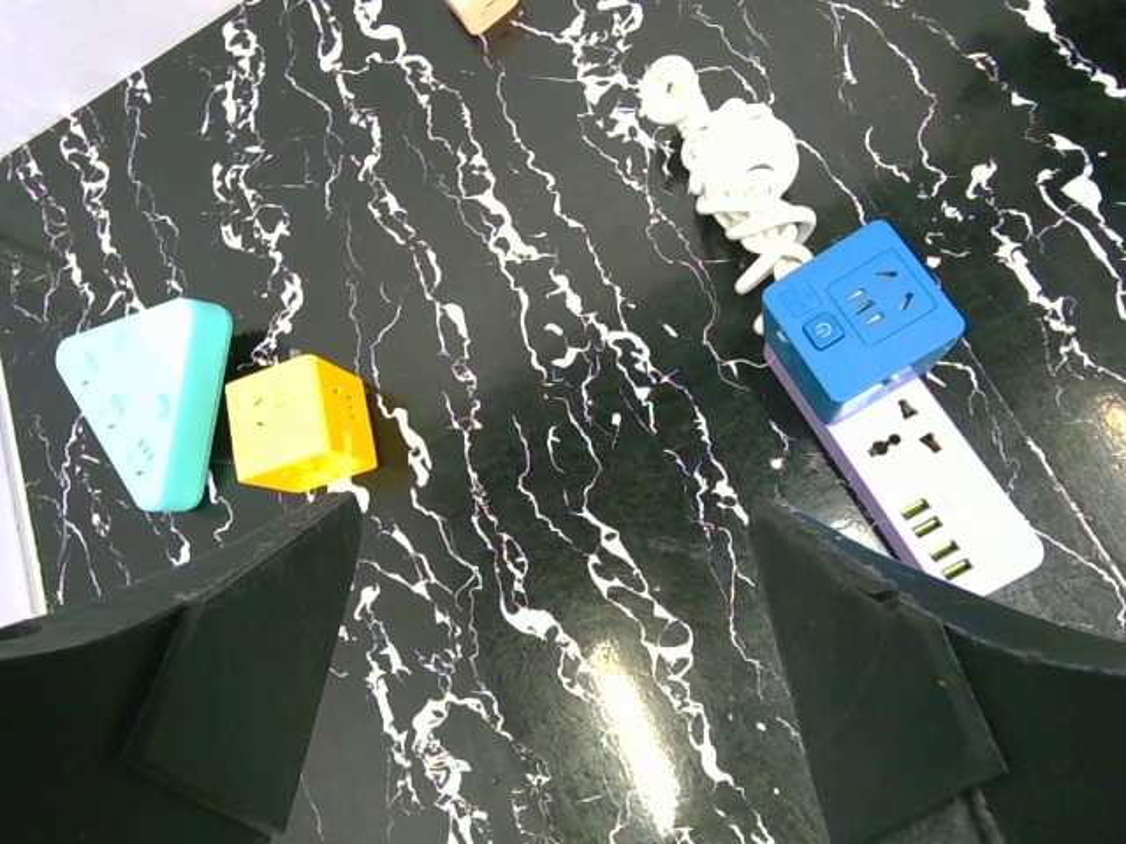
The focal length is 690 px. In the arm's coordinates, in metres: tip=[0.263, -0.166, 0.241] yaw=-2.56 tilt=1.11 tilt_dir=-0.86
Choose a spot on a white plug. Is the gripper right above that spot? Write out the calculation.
White plug: at (947, 519)
Where the gripper would land: (666, 562)
Offset right in the image ~ 0.131 m
Offset up in the image ~ 0.018 m
Image right, in the arm's axes = (cos(yaw), sin(yaw)) = (cos(-2.56), sin(-2.56)) = (-0.836, -0.549)
Image up, in the arm's axes = (-sin(yaw), cos(yaw)) = (0.549, -0.836)
Move = offset right * image right + offset up * image up = 0.131 * (-0.836, -0.549) + 0.018 * (0.549, -0.836) = (-0.100, -0.087) m
Goal = tip + move = (0.263, -0.166) + (-0.100, -0.087) = (0.163, -0.253) m
Distance to move = sqrt((-0.100)**2 + (-0.087)**2) = 0.133 m
Lined up (within 0.02 m)? 0.133 >= 0.02, so no
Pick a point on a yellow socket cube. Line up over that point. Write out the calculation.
Yellow socket cube: at (303, 438)
Where the gripper would land: (666, 562)
Offset right in the image ~ -0.188 m
Offset up in the image ~ 0.063 m
Image right, in the arm's axes = (cos(yaw), sin(yaw)) = (cos(-2.56), sin(-2.56)) = (-0.836, -0.549)
Image up, in the arm's axes = (-sin(yaw), cos(yaw)) = (0.549, -0.836)
Move = offset right * image right + offset up * image up = -0.188 * (-0.836, -0.549) + 0.063 * (0.549, -0.836) = (0.192, 0.051) m
Goal = tip + move = (0.263, -0.166) + (0.192, 0.051) = (0.455, -0.115) m
Distance to move = sqrt(0.192**2 + 0.051**2) = 0.199 m
Already lined up (within 0.02 m)? 0.199 >= 0.02, so no
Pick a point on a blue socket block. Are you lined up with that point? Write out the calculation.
Blue socket block: at (143, 373)
Where the gripper would land: (666, 562)
Offset right in the image ~ -0.325 m
Offset up in the image ~ 0.116 m
Image right, in the arm's axes = (cos(yaw), sin(yaw)) = (cos(-2.56), sin(-2.56)) = (-0.836, -0.549)
Image up, in the arm's axes = (-sin(yaw), cos(yaw)) = (0.549, -0.836)
Move = offset right * image right + offset up * image up = -0.325 * (-0.836, -0.549) + 0.116 * (0.549, -0.836) = (0.335, 0.081) m
Goal = tip + move = (0.263, -0.166) + (0.335, 0.081) = (0.598, -0.085) m
Distance to move = sqrt(0.335**2 + 0.081**2) = 0.345 m
Lined up (within 0.02 m)? 0.345 >= 0.02, so no
